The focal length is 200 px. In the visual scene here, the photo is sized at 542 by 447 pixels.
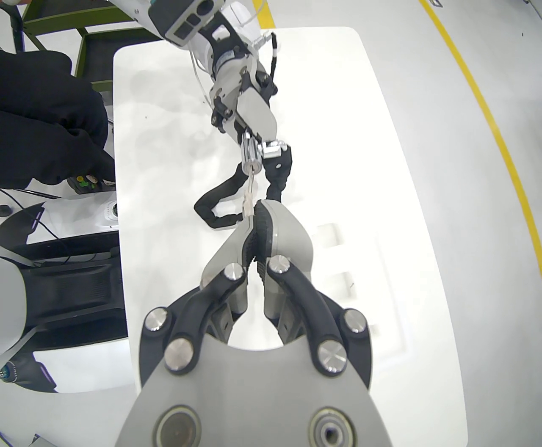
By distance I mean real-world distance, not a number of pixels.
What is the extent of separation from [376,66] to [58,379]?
86.15 inches

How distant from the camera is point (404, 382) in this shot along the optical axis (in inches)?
13.60

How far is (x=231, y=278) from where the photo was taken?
0.080m

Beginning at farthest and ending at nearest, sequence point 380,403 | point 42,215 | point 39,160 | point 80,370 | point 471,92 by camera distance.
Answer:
1. point 471,92
2. point 42,215
3. point 80,370
4. point 39,160
5. point 380,403

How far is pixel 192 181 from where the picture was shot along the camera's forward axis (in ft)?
1.293

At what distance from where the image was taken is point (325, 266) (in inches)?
13.55

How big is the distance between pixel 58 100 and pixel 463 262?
1.899 m

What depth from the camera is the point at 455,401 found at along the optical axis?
0.343 meters

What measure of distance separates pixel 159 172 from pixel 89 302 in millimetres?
543

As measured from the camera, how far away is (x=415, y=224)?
40.2 cm

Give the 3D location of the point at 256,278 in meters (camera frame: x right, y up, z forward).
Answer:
(-0.011, -0.113, 0.368)

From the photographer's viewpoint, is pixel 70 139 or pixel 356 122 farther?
pixel 70 139

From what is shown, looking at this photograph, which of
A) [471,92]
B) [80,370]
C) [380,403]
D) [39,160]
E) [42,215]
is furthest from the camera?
[471,92]

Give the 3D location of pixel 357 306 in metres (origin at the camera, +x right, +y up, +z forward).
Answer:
(0.162, -0.155, 0.337)

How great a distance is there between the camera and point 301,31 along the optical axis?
47.8cm

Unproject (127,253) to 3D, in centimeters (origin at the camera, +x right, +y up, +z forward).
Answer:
(-24.7, -6.8, 36.6)

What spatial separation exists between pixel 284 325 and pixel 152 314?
5.1cm

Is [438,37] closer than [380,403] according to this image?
No

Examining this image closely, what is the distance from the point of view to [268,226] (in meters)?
0.107

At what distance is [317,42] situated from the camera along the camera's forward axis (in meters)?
0.474

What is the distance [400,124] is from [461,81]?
809mm

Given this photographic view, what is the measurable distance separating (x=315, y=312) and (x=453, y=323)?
1490mm
